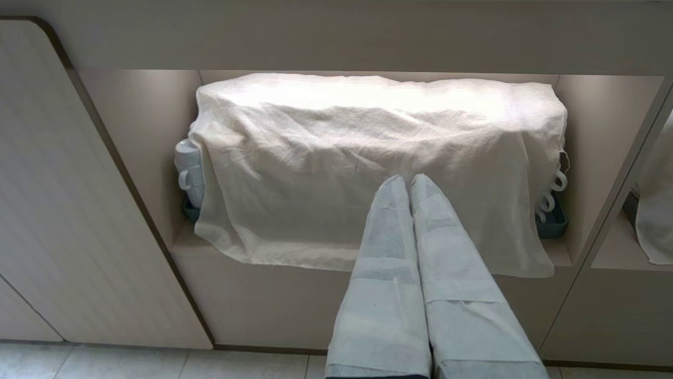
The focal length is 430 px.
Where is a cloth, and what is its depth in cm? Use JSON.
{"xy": [303, 138], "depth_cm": 83.4}
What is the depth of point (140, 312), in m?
1.019
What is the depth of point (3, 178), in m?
0.745
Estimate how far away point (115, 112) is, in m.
0.680
